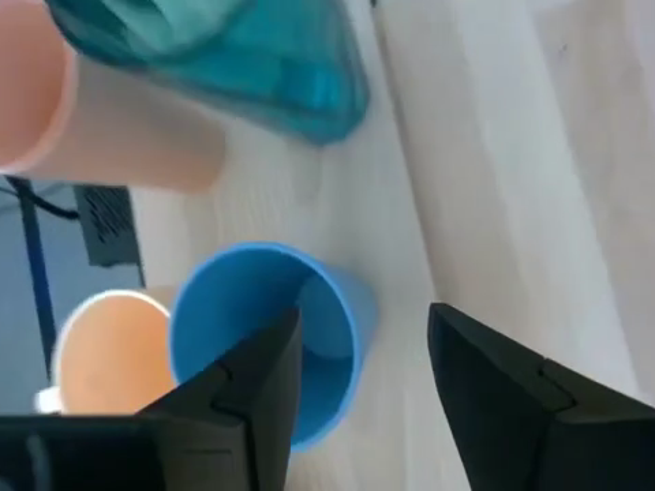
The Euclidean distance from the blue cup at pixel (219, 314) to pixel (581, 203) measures 22.0 cm.
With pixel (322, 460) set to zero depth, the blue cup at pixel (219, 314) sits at -6.8 cm.
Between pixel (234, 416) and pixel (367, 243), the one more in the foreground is pixel (234, 416).
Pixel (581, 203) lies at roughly 26.4 cm from the camera.
